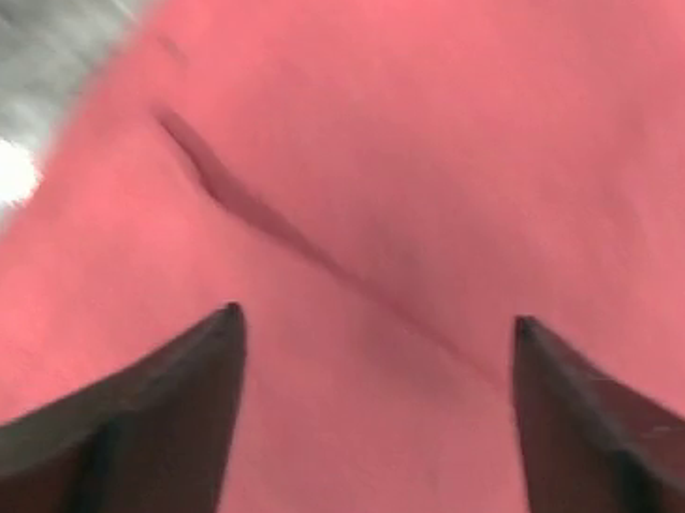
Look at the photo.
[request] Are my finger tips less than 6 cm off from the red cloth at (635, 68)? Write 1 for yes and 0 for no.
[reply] 0
